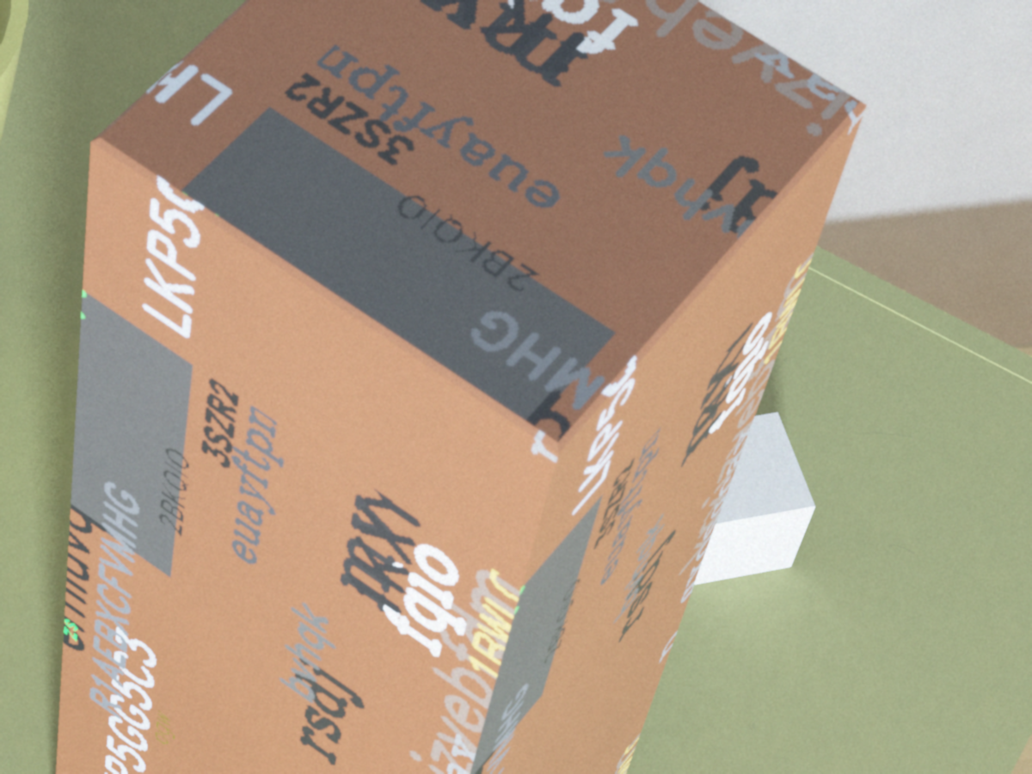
Along the camera's viewing axis, the spot at column 89, row 139 is 26 inches out.
Relative to the spot at column 783, row 424, the spot at column 850, row 188 is further back by 41 inches.
Between the spot at column 174, row 242 and the spot at column 848, row 692, the one that lies farther from the camera is the spot at column 848, row 692.
Looking at the spot at column 505, row 750 and the spot at column 155, row 42, what sits nearer the lens is the spot at column 505, row 750.
The segment joining the spot at column 850, row 188 and the spot at column 174, row 242 has a length of 51 inches.
